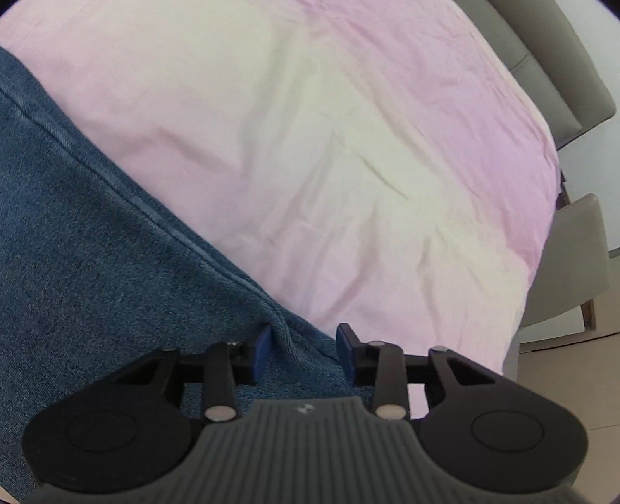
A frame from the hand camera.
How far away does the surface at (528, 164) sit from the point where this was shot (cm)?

37.9 cm.

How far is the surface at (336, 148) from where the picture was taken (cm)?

21.1 cm.

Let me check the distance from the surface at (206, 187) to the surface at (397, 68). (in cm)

28.9 cm.

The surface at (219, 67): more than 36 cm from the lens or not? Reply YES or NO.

NO.

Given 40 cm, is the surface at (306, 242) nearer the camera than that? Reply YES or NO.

YES.

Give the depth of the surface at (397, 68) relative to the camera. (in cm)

28.6 cm.

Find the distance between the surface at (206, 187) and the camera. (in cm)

15.2 cm.

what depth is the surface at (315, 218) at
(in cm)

18.6 cm.

